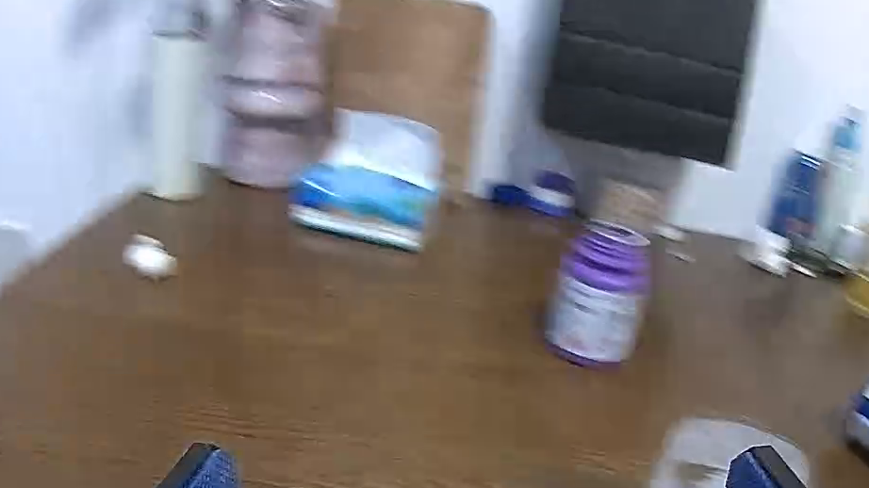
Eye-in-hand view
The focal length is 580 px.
To pick up the purple bottle at pixel column 602, row 278, how wide is it across? Report lengths in cm.
Answer: 6.2 centimeters
Please estimate the real-world length of the purple bottle at pixel column 602, row 278, taking its longest visible dimension. Report lengths in cm.
Answer: 10.3 centimeters
How far off is the white label at pixel column 591, row 324 from whoever took this picture? Report lengths in cm.
Answer: 40.6 centimeters
The white label at pixel column 591, row 324 width? Report lengths in cm.
Answer: 6.3 centimeters
What's the distance from my viewpoint to the vase at pixel column 272, row 40? Report lengths in cm.
Answer: 59.9 centimeters
